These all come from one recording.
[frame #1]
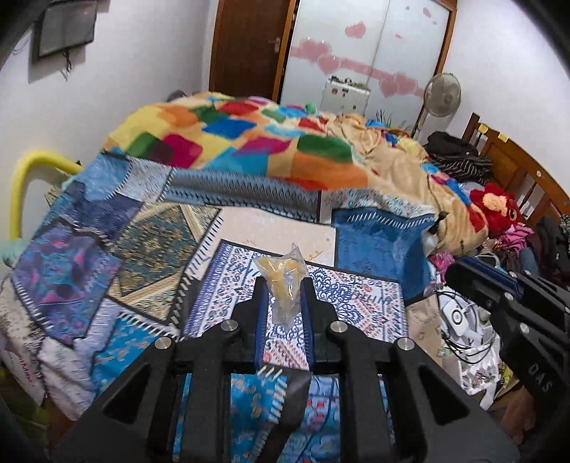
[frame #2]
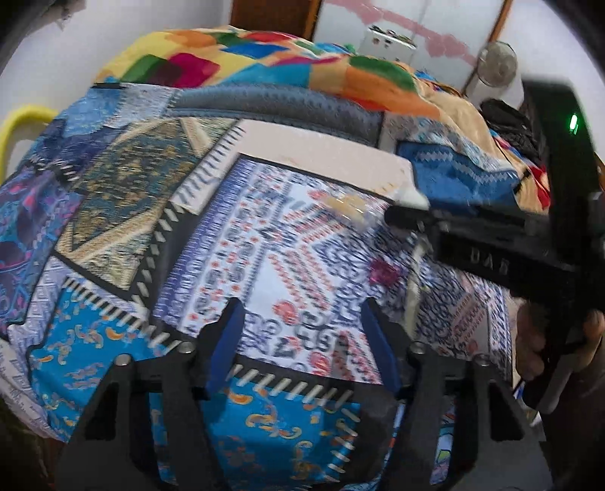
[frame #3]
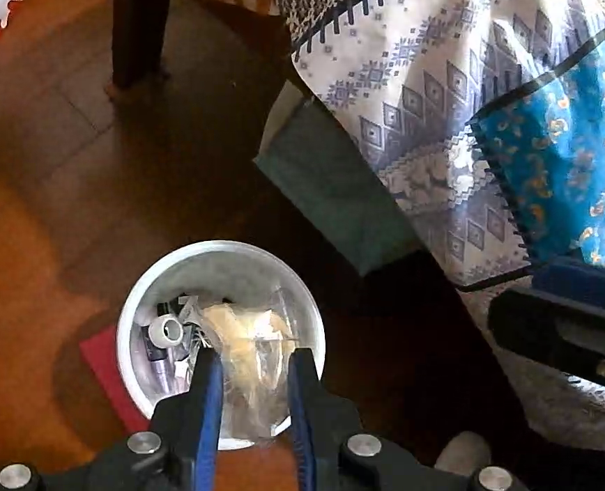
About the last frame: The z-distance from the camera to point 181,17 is 653 mm.
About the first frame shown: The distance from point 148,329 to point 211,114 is 731 mm.
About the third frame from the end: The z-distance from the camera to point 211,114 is 692 mm.
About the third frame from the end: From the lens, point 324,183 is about 475 mm away.
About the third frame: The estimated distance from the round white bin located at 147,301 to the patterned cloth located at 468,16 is 343 mm.
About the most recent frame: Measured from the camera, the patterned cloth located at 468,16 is 215 mm away.
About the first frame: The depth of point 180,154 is 534 mm.
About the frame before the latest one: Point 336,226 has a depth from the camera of 185 mm.
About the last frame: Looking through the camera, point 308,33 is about 229 mm away.
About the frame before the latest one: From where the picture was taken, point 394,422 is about 111 mm away.
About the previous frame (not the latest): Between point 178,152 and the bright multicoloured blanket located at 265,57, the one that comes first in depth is point 178,152.
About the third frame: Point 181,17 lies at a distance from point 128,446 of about 749 mm.
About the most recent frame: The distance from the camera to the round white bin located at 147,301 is 370 mm.
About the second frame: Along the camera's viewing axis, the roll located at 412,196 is 228 mm out.
